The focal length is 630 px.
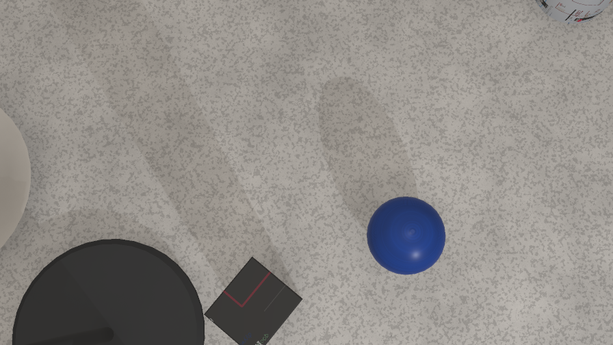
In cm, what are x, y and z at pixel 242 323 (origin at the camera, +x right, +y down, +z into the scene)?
(-3.7, 8.8, 36.7)

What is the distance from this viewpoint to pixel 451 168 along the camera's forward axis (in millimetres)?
587

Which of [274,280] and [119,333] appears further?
[119,333]

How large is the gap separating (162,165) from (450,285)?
0.932 feet

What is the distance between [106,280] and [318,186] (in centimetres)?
20.4

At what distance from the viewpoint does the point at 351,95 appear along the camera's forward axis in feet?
1.967

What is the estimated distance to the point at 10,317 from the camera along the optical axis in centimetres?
55.7

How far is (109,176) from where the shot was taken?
582 mm

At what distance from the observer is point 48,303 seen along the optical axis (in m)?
0.542

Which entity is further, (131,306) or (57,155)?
(57,155)

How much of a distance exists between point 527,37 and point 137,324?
450 mm

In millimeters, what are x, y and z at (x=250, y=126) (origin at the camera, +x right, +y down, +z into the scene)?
(-53, -43, 593)

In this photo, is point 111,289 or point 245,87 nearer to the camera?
point 111,289

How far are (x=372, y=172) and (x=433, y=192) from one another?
2.31 inches

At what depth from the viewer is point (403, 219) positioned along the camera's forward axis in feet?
1.680

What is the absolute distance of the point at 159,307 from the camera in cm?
54.2

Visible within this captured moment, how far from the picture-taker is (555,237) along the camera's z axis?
0.575 m
